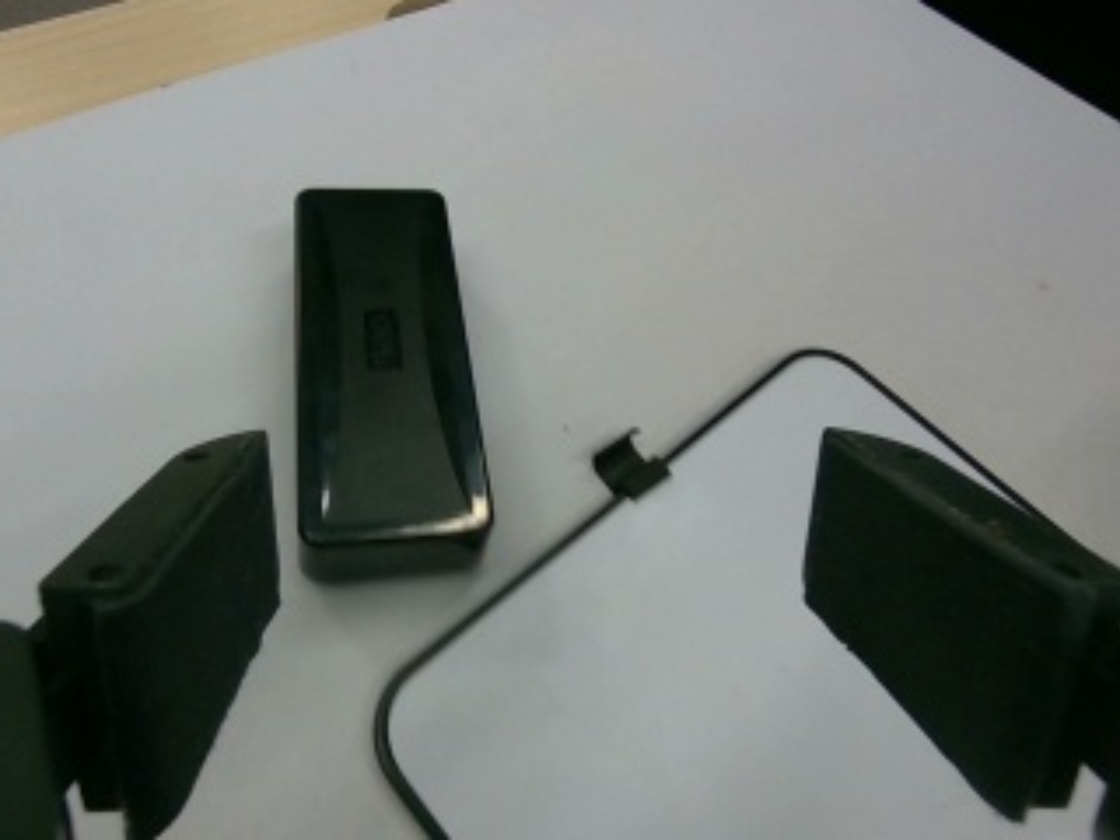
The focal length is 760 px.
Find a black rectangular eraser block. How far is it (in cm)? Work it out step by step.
Location: (383, 379)
Edges: (300, 385), (472, 383)
Span in the image = √((472 - 300)² + (385 - 383)²) = 172 px
Physical span ≈ 4.8 cm
Depth = focal length × physical span / span in the image = 760 × 4.8 / 172 = 21.2 cm
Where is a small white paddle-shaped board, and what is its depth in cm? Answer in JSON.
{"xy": [719, 631], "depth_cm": 21.1}
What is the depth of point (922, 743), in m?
0.201
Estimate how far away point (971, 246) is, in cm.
32.7
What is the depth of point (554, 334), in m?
0.267
